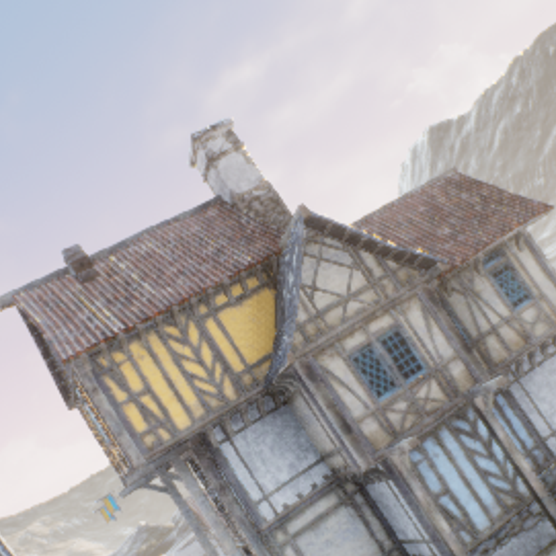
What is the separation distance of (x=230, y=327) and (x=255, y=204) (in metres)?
4.76

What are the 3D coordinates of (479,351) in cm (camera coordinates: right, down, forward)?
(547, 209, 1780)

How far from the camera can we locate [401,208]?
21.1 metres

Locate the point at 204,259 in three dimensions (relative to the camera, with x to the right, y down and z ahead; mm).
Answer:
(-2028, -400, 18289)

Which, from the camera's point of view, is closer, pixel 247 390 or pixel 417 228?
pixel 247 390

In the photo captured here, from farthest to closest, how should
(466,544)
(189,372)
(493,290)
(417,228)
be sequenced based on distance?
(417,228) > (493,290) > (189,372) > (466,544)

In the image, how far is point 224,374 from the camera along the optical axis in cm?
1663

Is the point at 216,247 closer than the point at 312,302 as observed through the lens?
No

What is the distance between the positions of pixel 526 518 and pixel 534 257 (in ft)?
25.1

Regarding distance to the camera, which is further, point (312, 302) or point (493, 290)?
point (493, 290)

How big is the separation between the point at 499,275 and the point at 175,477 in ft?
34.7

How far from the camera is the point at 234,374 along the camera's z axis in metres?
16.7

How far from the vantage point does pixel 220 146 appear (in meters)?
20.9

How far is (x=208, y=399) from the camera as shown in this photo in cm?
1623

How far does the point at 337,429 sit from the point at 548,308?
7753 millimetres

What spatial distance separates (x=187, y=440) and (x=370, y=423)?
4.75 meters

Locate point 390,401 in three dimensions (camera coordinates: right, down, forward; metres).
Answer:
(2.71, 3.01, 15.54)

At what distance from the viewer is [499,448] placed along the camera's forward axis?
52.0 ft

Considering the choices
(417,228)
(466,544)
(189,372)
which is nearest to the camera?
(466,544)

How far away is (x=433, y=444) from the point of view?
51.0 feet

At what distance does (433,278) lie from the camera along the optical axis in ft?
55.2

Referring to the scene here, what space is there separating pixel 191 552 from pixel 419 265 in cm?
3883

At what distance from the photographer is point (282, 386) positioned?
16.6 metres
